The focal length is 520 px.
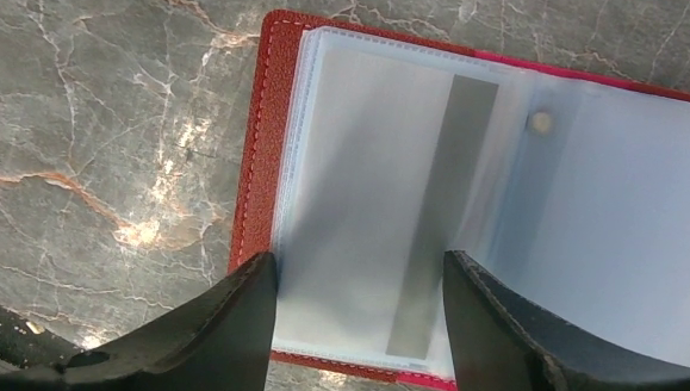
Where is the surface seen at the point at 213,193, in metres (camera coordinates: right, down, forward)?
(-0.039, 0.000, 0.156)

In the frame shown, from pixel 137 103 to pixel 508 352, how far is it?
0.122 meters

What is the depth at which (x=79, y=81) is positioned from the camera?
151 millimetres

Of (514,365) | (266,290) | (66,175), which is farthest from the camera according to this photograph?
(66,175)

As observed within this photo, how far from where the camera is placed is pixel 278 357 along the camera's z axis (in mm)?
164

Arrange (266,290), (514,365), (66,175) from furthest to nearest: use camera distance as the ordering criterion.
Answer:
1. (66,175)
2. (266,290)
3. (514,365)

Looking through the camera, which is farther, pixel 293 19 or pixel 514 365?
pixel 293 19

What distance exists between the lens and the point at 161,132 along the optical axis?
15.3 cm

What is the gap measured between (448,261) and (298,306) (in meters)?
0.049

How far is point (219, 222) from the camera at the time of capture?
0.516 ft

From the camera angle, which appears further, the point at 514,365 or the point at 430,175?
the point at 430,175

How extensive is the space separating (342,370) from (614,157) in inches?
4.09

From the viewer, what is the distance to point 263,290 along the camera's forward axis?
0.124 m

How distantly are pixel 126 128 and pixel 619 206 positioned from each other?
14.4cm

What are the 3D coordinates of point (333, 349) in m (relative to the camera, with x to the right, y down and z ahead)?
(-0.004, 0.048, 0.160)

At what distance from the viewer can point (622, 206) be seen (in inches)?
5.63

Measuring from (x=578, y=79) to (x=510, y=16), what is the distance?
0.026 meters

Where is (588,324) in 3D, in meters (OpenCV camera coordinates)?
(0.073, 0.039, 0.150)

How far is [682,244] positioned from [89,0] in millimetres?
182

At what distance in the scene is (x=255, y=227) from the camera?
0.510 ft

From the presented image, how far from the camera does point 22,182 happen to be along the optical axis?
0.158m

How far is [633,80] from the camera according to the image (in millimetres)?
141
